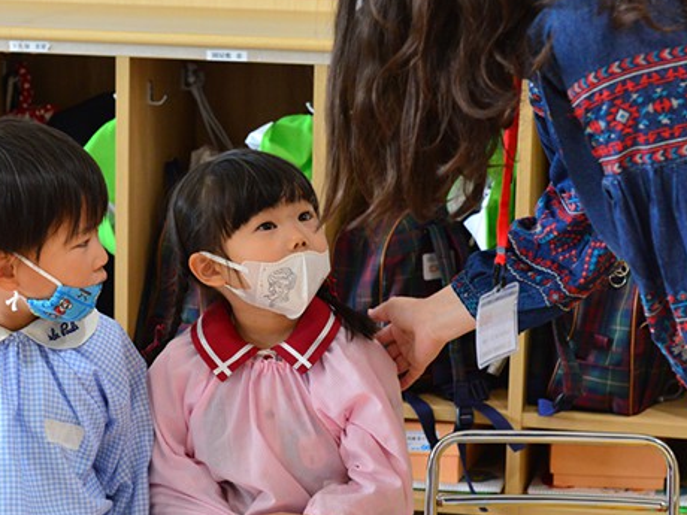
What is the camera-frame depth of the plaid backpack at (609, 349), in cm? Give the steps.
Edges: (616, 264), (616, 415)
True size across the view ≈ 30.8 cm
Apparent size = 415 - 264 = 151 px
Focal length ≈ 1380 px
Distance = focal length × true size / apparent size = 1380 × 30.8 / 151 = 281.5 cm
